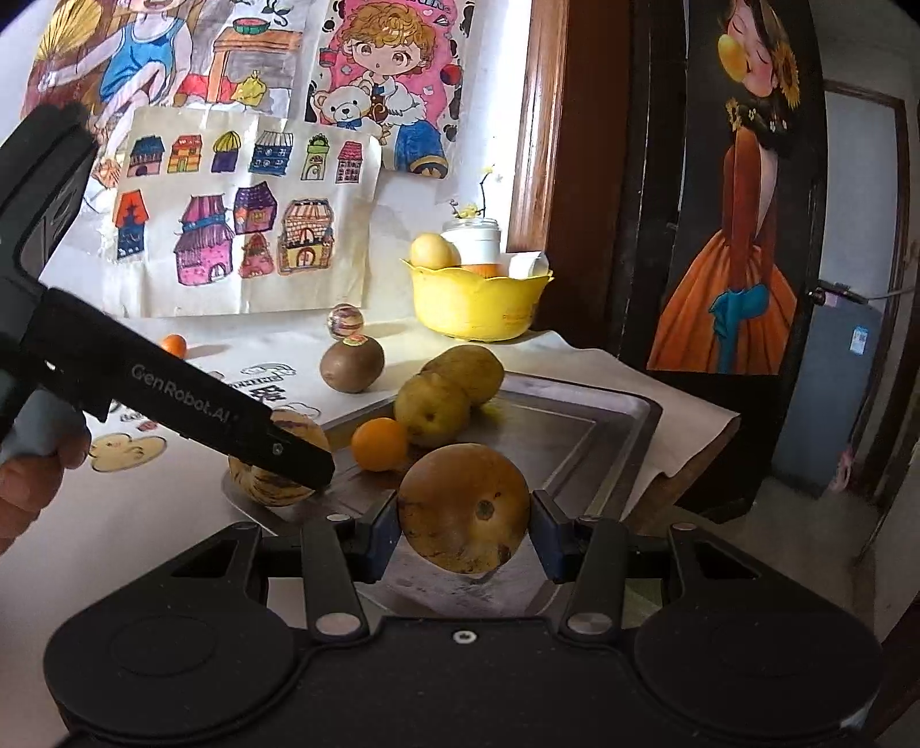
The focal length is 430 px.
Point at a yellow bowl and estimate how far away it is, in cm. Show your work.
Position in the image: (464, 305)
Edges: (413, 298), (536, 309)
Size in pixels = √((536 − 413)² + (309 − 298)²) = 123 px
Real size ≈ 16.5 cm
Depth = focal length × real size ÷ size in pixels = 430 × 16.5 ÷ 123 = 57.7 cm
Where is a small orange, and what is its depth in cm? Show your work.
Position in the image: (381, 440)
Edges: (351, 444), (407, 444)
Size in pixels = 407 − 351 = 56 px
Real size ≈ 3.5 cm
Depth = focal length × real size ÷ size in pixels = 430 × 3.5 ÷ 56 = 26.9 cm
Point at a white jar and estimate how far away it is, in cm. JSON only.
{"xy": [477, 237], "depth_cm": 53.7}
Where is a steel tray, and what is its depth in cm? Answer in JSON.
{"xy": [576, 442], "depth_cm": 31.0}
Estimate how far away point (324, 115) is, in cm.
46.4
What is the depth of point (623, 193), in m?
0.71
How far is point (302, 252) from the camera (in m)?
0.52
